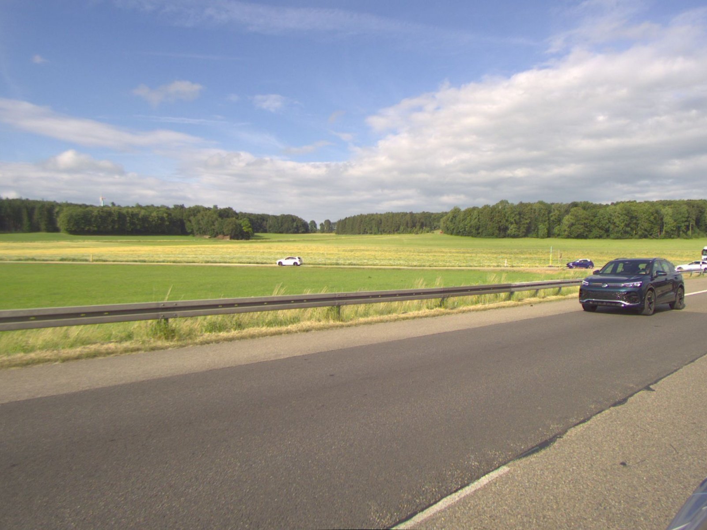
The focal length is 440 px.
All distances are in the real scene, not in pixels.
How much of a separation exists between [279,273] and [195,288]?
22.7 meters

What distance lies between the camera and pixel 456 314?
12275mm

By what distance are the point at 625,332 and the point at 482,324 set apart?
9.69ft

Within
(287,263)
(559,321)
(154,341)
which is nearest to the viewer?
(154,341)

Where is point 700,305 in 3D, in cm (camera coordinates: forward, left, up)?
(1429, -1160, -132)

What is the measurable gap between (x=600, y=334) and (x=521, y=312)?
3.81 meters

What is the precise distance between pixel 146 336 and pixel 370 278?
4465cm

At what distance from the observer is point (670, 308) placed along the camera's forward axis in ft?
44.8

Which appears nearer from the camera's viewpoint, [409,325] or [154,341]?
[154,341]

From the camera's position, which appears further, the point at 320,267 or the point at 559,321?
the point at 320,267

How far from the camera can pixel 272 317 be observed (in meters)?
13.1

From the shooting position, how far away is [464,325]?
10120 millimetres

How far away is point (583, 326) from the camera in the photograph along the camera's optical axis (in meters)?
9.93

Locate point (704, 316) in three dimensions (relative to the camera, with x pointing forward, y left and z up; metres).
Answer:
(11.54, -9.48, -1.33)

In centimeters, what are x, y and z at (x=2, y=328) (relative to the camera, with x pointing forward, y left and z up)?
(678, 526, -92)

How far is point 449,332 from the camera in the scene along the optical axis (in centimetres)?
911

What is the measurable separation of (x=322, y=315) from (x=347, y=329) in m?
1.20

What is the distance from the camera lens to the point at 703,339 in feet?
26.1

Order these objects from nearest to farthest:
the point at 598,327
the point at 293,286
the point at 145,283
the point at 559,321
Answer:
the point at 598,327
the point at 559,321
the point at 293,286
the point at 145,283

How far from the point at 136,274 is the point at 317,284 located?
2840cm

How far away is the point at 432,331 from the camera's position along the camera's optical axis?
9400mm

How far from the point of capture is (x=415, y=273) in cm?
6120

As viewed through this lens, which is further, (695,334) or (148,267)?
(148,267)
